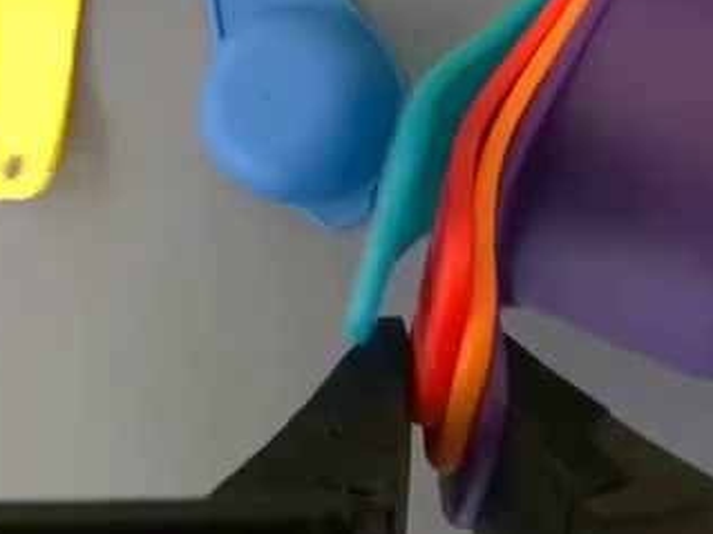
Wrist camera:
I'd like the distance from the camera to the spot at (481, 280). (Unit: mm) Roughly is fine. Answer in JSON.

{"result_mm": 91}

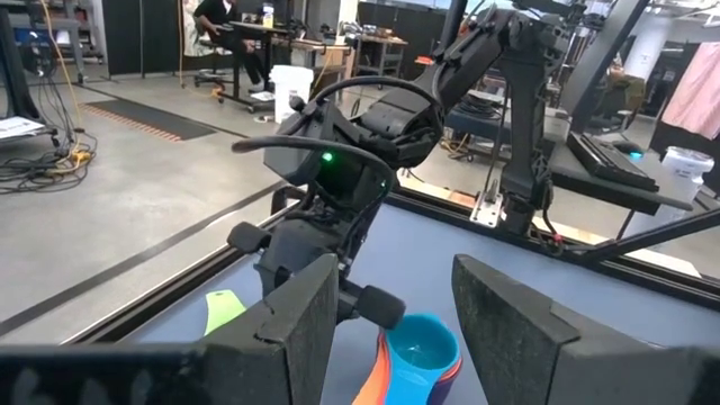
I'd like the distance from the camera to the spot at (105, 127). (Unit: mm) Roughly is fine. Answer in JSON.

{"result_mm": 3341}

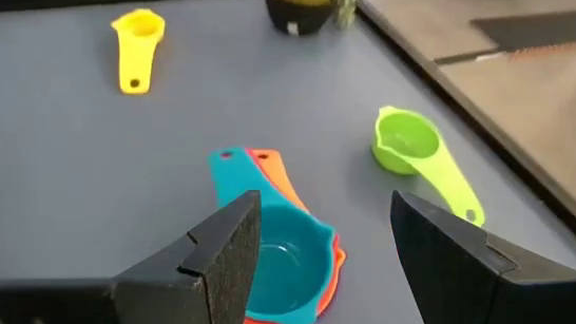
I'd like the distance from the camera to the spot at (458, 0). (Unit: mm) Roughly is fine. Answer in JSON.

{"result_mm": 2613}

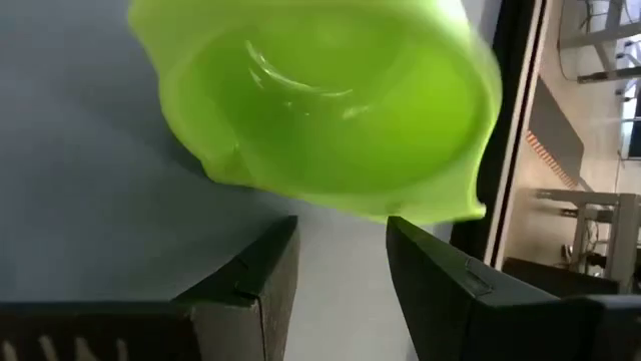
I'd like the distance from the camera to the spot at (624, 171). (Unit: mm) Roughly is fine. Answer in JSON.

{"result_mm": 3690}

